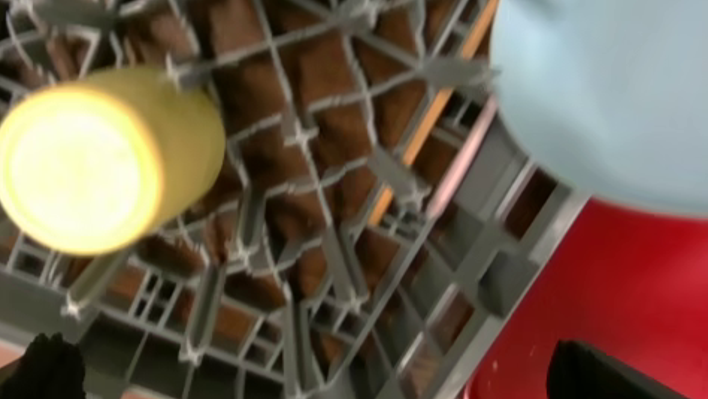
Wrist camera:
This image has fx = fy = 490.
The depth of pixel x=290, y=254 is 27.4cm.
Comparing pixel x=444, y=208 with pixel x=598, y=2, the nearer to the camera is pixel x=598, y=2.
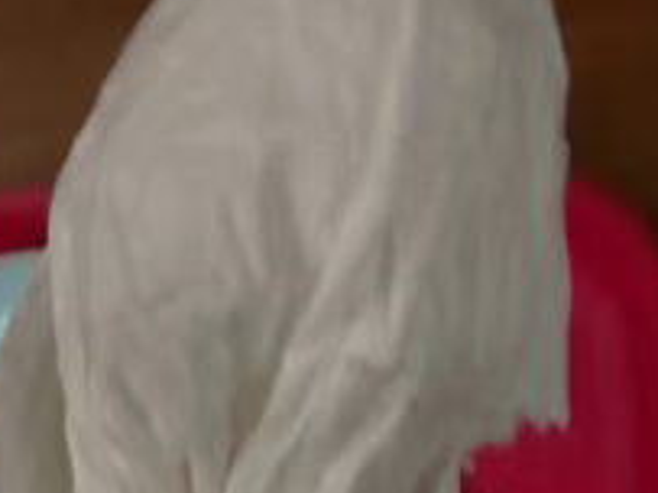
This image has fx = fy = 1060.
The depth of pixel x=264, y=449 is 11.2cm.
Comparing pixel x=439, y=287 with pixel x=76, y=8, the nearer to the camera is pixel x=439, y=287.
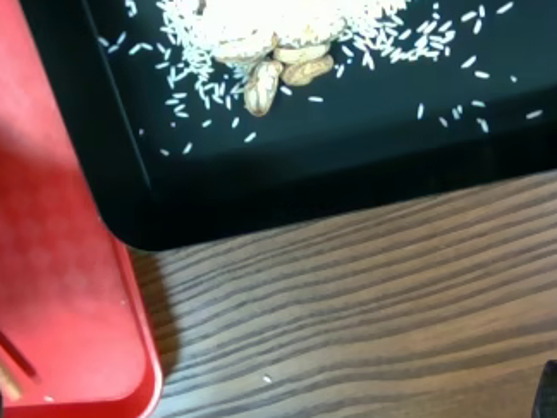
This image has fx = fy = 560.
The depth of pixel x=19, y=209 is 30.5cm.
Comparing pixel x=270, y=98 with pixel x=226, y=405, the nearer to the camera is pixel x=270, y=98.
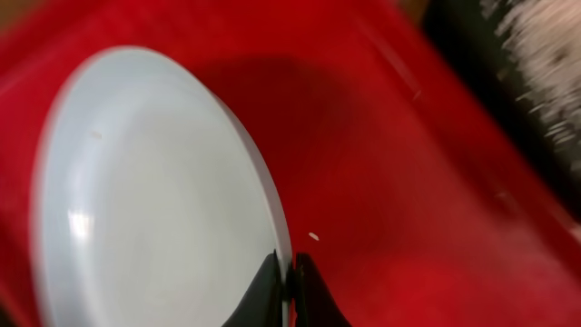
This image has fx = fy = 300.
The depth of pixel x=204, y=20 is 17.6cm.
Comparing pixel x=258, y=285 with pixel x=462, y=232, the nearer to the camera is pixel x=258, y=285.
